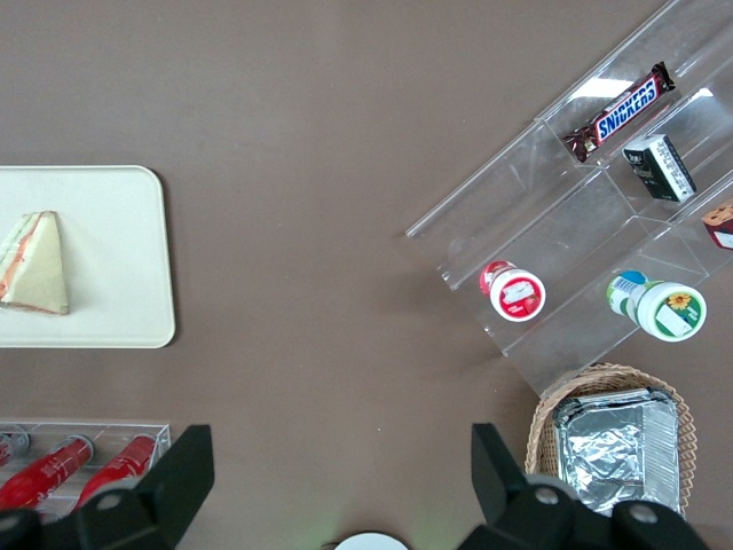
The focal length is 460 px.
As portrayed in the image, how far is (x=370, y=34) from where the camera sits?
565mm

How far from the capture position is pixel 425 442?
0.677 metres

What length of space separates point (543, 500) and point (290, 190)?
55.5cm

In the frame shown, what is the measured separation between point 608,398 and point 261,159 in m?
0.538

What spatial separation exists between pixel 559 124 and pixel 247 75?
0.398 metres

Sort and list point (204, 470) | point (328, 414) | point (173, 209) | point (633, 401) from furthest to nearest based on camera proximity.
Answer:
point (328, 414) → point (173, 209) → point (633, 401) → point (204, 470)

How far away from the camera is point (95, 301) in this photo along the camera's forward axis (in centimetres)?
64.9

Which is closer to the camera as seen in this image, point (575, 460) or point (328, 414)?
point (575, 460)

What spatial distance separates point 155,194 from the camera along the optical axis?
0.611 meters

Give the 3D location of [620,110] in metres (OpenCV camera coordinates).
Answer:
(0.275, -0.180, 0.510)

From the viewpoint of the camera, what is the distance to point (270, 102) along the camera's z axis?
587 millimetres

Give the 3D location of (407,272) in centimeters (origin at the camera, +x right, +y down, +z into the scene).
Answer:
(4.6, 0.1, 62.6)

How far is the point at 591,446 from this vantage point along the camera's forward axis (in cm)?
57.4

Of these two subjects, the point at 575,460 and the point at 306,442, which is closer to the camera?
the point at 575,460

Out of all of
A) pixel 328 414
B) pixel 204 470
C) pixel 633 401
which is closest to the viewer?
pixel 204 470

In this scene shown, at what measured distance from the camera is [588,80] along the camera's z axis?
1.848 feet

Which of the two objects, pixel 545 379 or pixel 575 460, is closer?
pixel 575 460

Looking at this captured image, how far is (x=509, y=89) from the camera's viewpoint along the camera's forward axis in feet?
1.880

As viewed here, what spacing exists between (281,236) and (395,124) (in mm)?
214

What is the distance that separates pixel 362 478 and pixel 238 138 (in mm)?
525

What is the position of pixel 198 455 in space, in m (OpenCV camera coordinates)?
(-0.049, 0.052, 0.128)

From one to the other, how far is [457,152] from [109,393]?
61.3 centimetres

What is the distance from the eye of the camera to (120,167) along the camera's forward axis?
606mm
